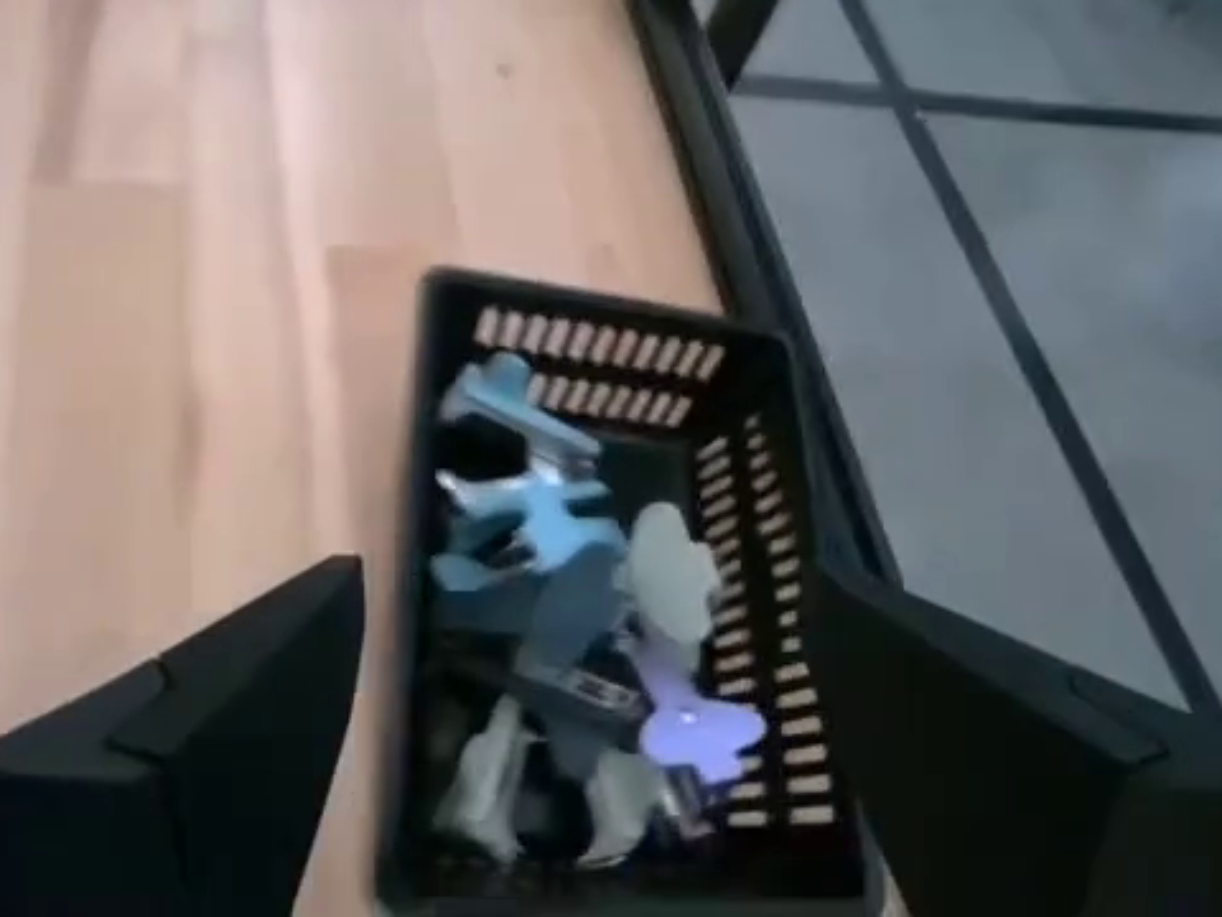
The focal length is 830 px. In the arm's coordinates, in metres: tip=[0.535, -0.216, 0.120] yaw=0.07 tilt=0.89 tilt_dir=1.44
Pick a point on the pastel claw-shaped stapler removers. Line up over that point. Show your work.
Pastel claw-shaped stapler removers: at (543, 520)
Going straight down, the gripper lands at: (443, 749)
Gap right in the image ≈ 0.018 m
Gap up in the image ≈ 0.052 m
Image right, in the arm's axes = (cos(yaw), sin(yaw)) = (cos(0.07), sin(0.07)) = (0.998, 0.070)
Image up, in the arm's axes = (-sin(yaw), cos(yaw)) = (-0.070, 0.998)
Move = gap right × image right + gap up × image up = 0.018 × (0.998, 0.070) + 0.052 × (-0.070, 0.998) = (0.014, 0.053) m
Target = tip + move = (0.535, -0.216) + (0.014, 0.053) = (0.549, -0.163) m
Length of the move = √(0.014² + 0.053²) = 0.055 m
Lined up to begin with (within 0.02 m)? 0.055 ≥ 0.02, so no
